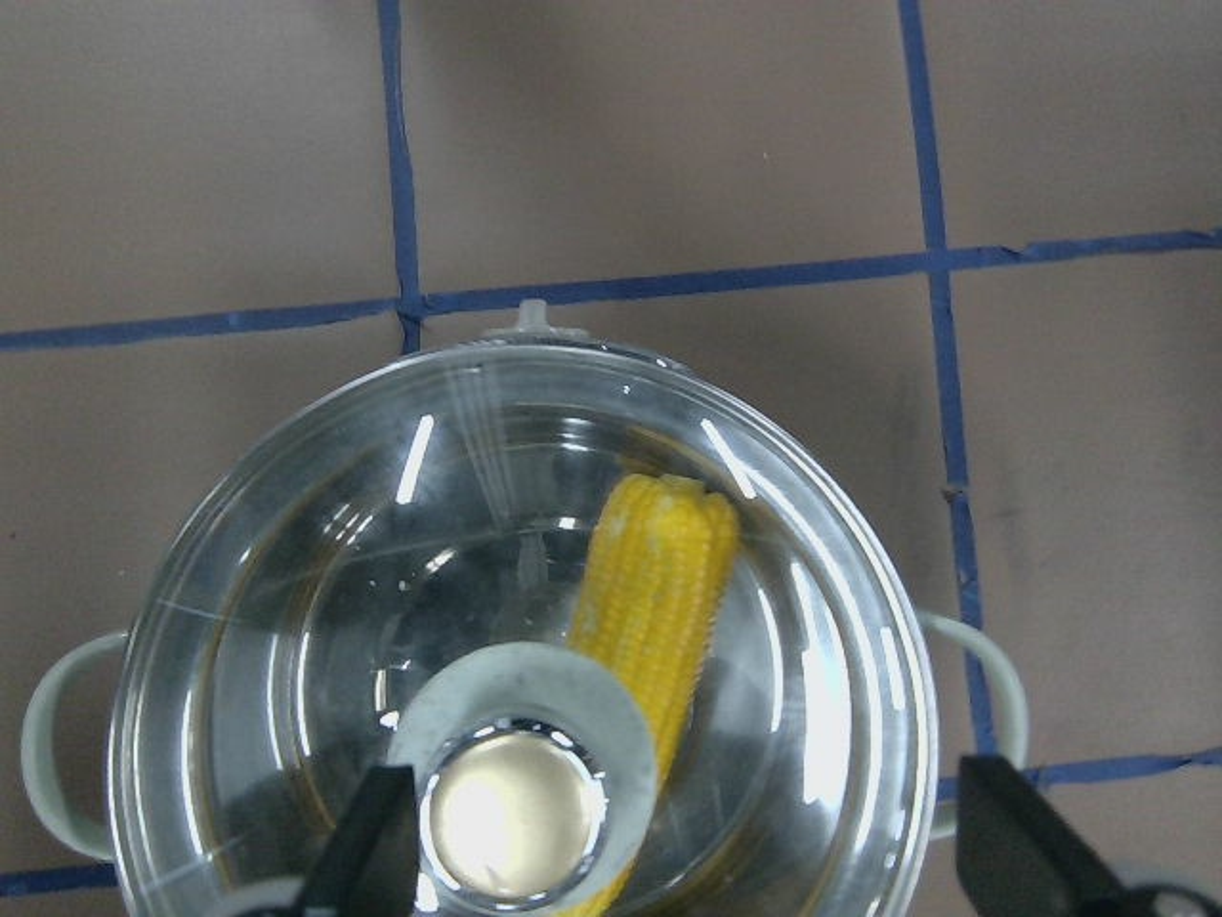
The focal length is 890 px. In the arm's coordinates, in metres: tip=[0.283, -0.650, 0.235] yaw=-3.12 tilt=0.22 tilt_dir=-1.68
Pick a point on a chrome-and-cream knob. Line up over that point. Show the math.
Chrome-and-cream knob: at (505, 824)
Where the gripper would land: (641, 672)
Gap right in the picture ≈ -0.036 m
Gap up in the picture ≈ -0.020 m
Picture right, in the arm's axes = (cos(yaw), sin(yaw)) = (cos(-3.12), sin(-3.12)) = (-1.000, -0.022)
Picture up, in the arm's axes = (-sin(yaw), cos(yaw)) = (0.022, -1.000)
Move = gap right · picture right + gap up · picture up = -0.036 · (-1.000, -0.022) + (-0.020) · (0.022, -1.000) = (0.036, 0.021) m
Goal = tip + move = (0.283, -0.650) + (0.036, 0.021) = (0.319, -0.629) m
Length of the move = √(0.036² + 0.021²) = 0.042 m
Lined up before moving (within 0.02 m)? 0.042 ≥ 0.02, so no
